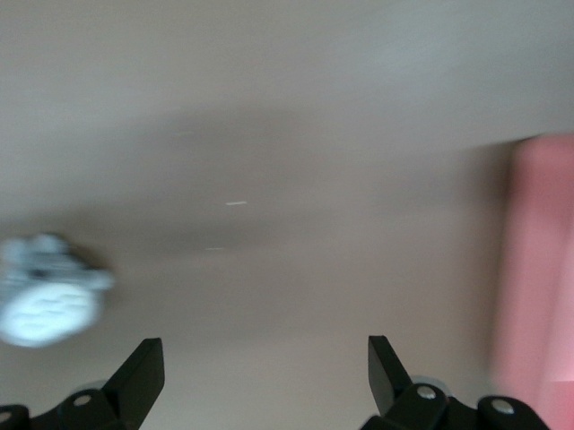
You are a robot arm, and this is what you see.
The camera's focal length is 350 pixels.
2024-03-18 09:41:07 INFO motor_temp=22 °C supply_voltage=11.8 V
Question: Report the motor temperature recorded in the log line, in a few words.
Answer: 22 °C

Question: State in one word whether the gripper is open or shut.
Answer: Open

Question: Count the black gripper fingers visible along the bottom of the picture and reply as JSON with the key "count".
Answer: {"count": 2}

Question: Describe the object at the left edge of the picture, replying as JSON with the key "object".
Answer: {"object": "blurry grey toy-like figure with a pale, rounded front"}

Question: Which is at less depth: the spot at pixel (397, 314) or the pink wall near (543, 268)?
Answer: The pink wall near (543, 268).

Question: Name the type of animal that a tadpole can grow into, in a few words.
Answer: A frog or toad

